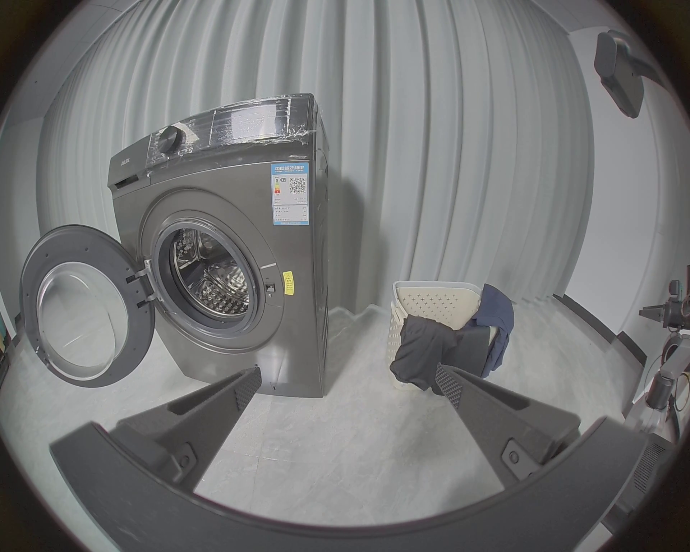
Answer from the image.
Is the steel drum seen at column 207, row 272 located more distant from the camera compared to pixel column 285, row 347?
yes
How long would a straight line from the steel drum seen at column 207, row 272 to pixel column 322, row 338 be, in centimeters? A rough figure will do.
57
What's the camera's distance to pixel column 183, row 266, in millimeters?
581
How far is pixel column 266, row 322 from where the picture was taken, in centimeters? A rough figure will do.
43
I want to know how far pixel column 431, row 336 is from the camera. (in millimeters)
453
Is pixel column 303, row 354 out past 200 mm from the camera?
yes
